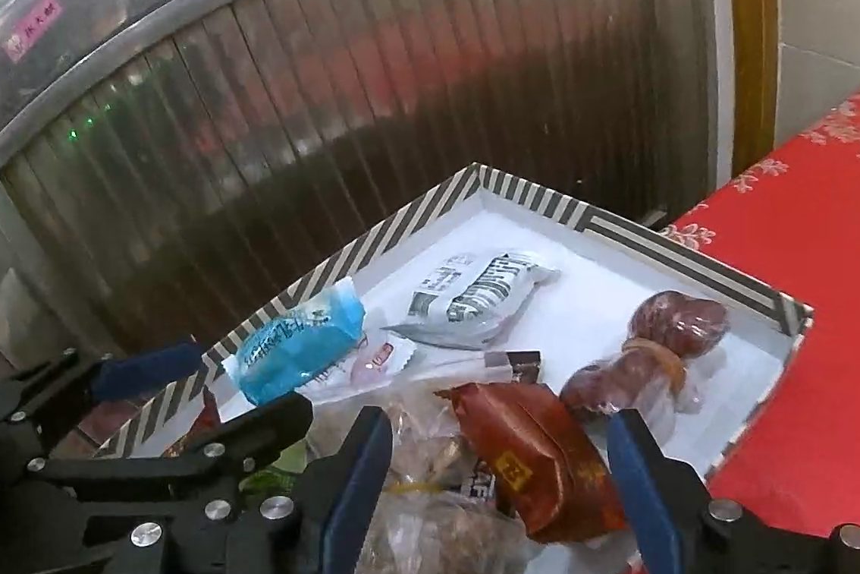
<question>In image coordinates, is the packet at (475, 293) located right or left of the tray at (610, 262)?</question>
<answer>Left.</answer>
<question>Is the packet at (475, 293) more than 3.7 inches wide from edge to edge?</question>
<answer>No.</answer>
